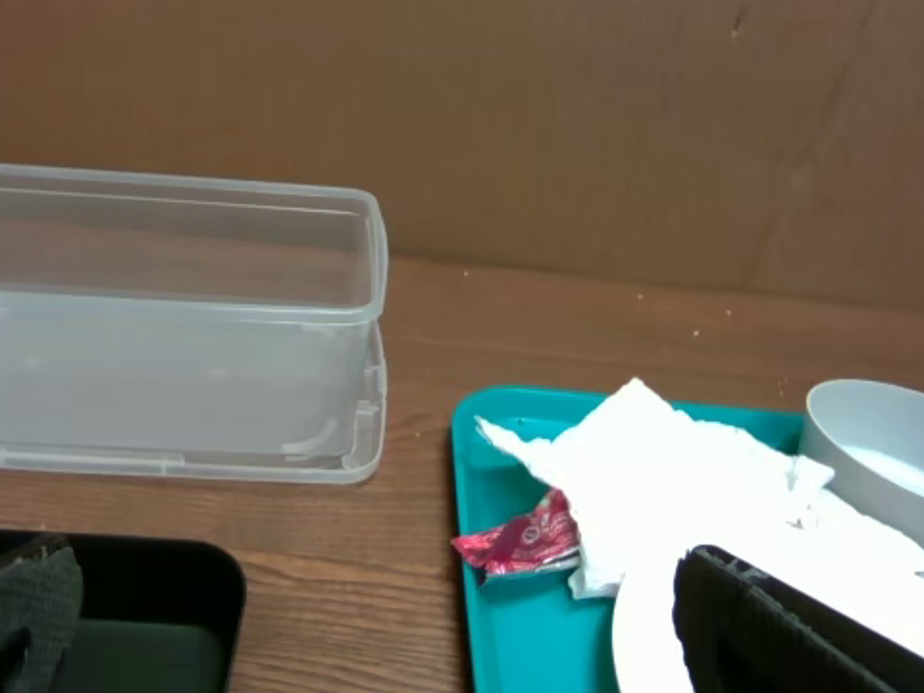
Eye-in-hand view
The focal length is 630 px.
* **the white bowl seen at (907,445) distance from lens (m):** 0.38
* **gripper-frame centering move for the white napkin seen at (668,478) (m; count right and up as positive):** (0.15, -0.14)
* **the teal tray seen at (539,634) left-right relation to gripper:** right
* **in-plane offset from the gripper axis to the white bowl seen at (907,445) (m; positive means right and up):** (0.32, -0.15)
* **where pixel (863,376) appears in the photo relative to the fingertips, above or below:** above
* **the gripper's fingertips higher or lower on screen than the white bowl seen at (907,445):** lower
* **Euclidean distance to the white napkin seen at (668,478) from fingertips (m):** 0.29
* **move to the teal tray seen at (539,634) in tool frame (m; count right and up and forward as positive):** (0.07, -0.16, 0.12)
